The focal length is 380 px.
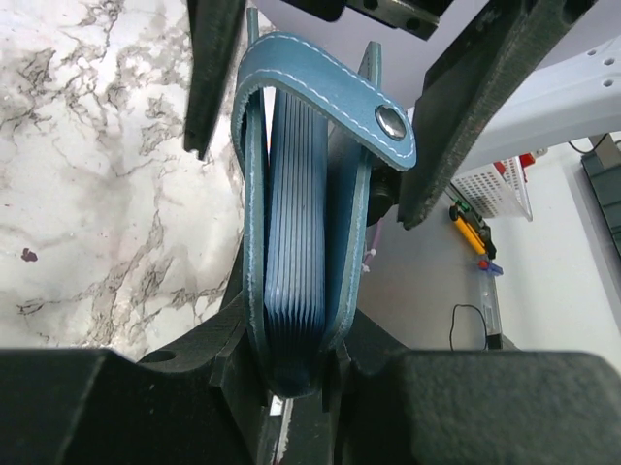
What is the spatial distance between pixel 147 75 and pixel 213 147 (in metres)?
0.09

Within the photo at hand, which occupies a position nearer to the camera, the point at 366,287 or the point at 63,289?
the point at 63,289

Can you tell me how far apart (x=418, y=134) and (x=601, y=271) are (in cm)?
254.3

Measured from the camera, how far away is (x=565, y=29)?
0.358 ft

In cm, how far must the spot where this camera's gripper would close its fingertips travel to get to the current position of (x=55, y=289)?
18.6

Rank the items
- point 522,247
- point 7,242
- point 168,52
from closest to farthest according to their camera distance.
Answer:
point 7,242
point 168,52
point 522,247

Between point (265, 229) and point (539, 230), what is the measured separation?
2.74 metres

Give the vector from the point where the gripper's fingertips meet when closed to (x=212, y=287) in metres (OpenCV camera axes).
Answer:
(-0.080, 0.024, 0.180)

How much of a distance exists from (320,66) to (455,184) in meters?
0.82

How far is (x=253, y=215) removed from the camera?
79 mm

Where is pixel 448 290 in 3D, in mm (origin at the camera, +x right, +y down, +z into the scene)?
(236, 93, 663)

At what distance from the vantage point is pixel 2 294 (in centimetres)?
22.3

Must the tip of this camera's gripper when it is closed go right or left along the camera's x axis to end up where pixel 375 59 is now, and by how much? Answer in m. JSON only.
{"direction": "right", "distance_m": 0.026}

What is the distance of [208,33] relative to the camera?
0.329ft

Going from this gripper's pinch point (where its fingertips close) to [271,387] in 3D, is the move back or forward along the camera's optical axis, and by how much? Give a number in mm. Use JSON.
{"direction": "back", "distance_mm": 53}

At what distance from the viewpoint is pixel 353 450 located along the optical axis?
2.60 inches

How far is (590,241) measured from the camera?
2223 millimetres

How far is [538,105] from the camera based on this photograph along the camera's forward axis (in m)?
0.29

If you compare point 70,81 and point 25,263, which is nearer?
point 25,263

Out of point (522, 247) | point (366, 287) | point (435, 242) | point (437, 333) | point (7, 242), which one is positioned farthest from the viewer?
point (522, 247)

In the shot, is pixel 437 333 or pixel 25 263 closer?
pixel 25 263

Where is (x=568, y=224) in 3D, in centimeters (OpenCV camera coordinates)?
(157.9, -8.1, 233.6)

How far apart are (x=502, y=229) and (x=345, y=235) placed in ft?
9.03

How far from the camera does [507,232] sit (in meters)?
2.50

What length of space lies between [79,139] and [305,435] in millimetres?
311

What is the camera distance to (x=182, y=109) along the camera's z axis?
14.57 inches

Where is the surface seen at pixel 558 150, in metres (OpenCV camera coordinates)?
(1.696, -0.601, 2.608)
